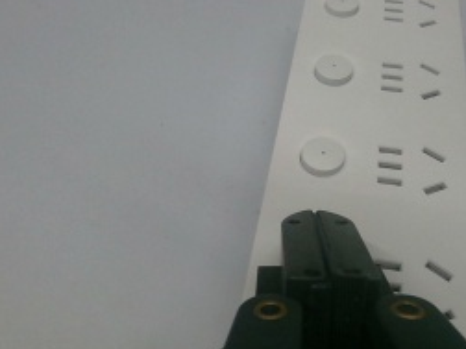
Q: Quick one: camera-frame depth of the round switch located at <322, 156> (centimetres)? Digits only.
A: 13
